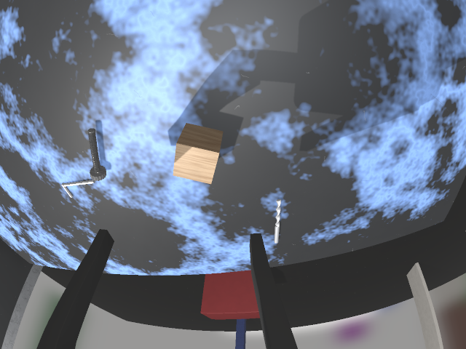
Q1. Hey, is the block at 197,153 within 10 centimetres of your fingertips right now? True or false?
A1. True

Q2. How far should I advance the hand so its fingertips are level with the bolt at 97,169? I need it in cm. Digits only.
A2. 5.7

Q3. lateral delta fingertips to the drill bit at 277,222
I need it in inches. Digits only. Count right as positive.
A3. 2.8

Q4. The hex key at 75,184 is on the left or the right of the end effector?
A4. left

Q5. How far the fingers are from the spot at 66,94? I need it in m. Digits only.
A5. 0.129

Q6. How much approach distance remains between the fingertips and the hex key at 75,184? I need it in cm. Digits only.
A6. 6.7

